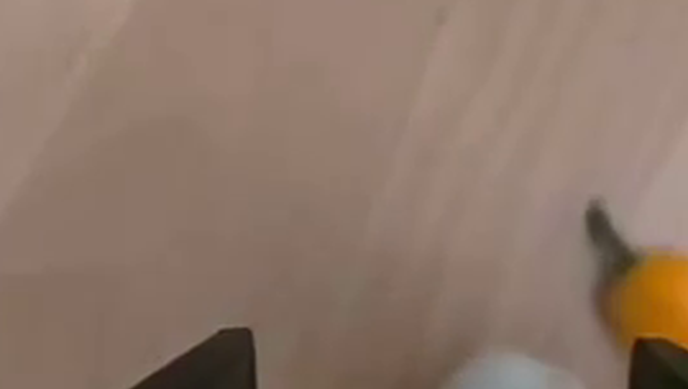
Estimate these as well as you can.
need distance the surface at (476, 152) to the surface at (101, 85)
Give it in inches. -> The distance is about 2.7 in.
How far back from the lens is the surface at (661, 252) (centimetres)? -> It's 13.6 cm away.
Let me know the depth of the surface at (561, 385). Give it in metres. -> About 0.125 m.
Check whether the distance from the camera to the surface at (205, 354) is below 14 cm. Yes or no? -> yes
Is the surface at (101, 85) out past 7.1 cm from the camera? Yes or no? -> yes
